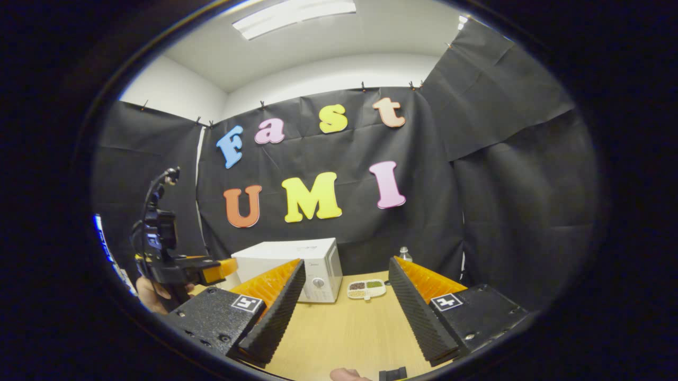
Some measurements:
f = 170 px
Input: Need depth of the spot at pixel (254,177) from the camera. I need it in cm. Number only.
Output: 99.0
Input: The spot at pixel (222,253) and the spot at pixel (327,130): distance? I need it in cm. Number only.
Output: 116.9
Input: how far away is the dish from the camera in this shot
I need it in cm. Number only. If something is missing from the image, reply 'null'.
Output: 61.0
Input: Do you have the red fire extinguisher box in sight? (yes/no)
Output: No
